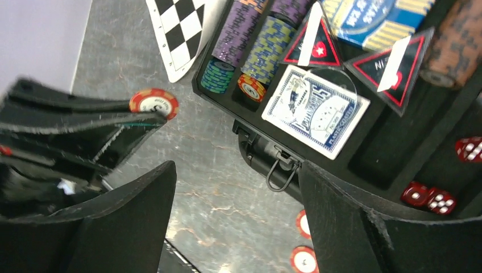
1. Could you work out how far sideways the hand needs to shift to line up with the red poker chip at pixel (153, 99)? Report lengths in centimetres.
7.1 centimetres left.
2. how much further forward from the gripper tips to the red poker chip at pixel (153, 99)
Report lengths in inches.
Approx. 2.9 inches.
